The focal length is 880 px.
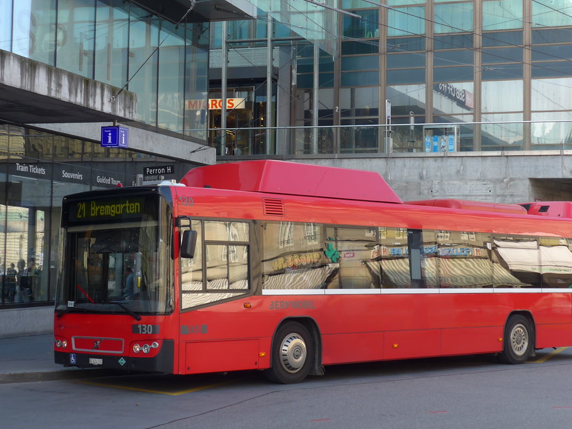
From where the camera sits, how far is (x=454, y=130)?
88.8 ft

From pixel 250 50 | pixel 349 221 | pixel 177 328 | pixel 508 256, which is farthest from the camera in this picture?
pixel 250 50

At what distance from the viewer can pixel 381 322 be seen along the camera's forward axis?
14.0m

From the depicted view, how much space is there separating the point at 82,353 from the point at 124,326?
876 millimetres

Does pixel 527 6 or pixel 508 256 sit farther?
pixel 527 6

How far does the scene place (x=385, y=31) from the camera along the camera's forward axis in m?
38.8

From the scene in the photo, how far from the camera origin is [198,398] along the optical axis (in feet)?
37.2

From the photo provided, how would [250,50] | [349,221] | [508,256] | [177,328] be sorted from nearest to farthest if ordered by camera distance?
[177,328]
[349,221]
[508,256]
[250,50]

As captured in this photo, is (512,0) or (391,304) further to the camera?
(512,0)

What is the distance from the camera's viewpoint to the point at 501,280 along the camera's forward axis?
53.1ft

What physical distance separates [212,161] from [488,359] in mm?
11117

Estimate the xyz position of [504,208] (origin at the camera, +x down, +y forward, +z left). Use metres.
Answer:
(-0.12, 17.22, -4.28)

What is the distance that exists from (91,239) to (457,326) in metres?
6.63

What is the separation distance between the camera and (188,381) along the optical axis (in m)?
13.2

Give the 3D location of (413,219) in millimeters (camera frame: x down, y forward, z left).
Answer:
(77, 14743, -2130)

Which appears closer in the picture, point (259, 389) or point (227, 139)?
point (259, 389)

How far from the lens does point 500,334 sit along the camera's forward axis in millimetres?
16087

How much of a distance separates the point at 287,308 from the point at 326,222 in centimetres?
155

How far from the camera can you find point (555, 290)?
17322mm

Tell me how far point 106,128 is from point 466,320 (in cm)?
858

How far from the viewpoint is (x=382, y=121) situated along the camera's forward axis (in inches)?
1477

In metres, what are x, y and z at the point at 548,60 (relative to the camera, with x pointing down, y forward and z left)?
(-6.56, 37.39, -11.20)

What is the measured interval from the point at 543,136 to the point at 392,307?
14.2m
